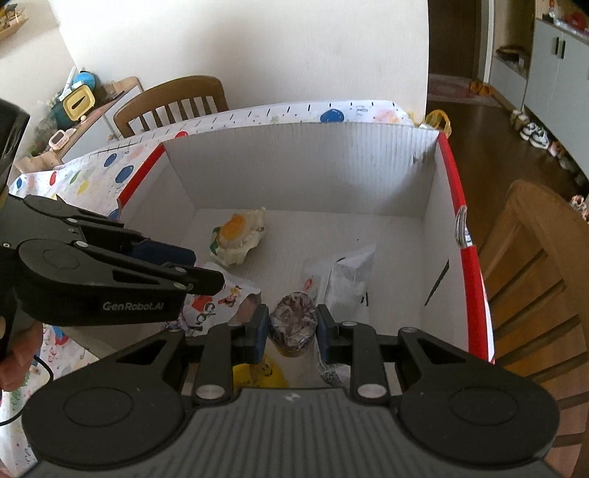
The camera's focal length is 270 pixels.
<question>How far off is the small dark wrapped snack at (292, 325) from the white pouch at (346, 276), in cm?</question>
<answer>approximately 8.9 cm</answer>
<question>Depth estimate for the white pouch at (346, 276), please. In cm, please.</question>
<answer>approximately 20.5 cm</answer>
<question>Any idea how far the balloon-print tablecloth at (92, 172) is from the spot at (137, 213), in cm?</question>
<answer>approximately 44.2 cm</answer>
